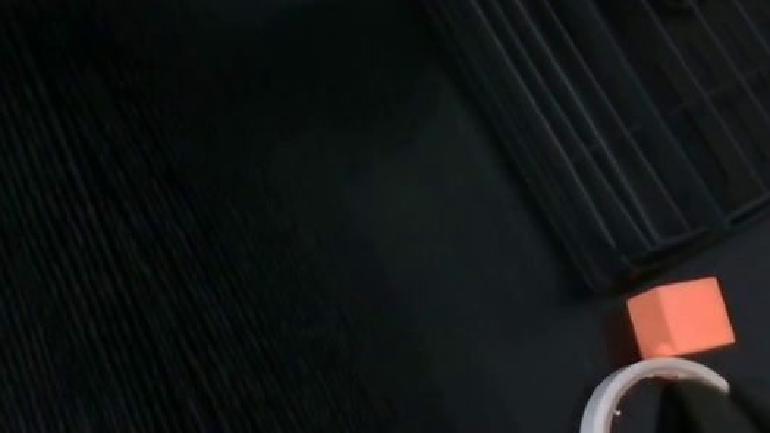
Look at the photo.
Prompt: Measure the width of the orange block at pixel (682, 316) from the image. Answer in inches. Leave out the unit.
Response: 2.1

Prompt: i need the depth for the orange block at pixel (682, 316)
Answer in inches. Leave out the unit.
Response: 19.1

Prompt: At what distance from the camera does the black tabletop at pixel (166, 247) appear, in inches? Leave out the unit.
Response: 18.8

